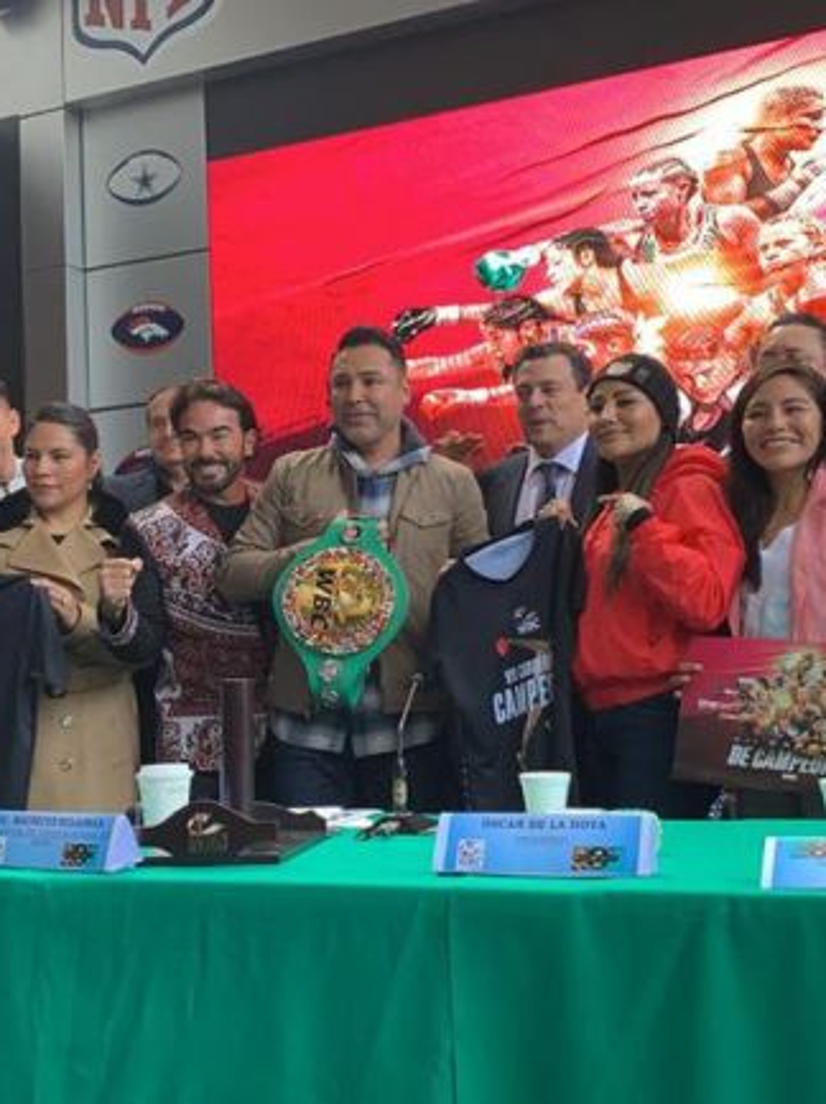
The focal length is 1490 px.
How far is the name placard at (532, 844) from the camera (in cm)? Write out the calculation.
Endpoints: (434, 842), (661, 842)
True size ≈ 22.1 cm
Size in the image = 661 - 434 = 227 px
Depth = focal length × true size / size in the image = 1490 × 22.1 / 227 = 145.1 cm
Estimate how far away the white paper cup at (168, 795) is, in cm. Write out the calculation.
Endpoints: (157, 763), (157, 825)
True size ≈ 7.6 cm
Size in the image = 825 - 763 = 62 px
Depth = focal length × true size / size in the image = 1490 × 7.6 / 62 = 182.6 cm
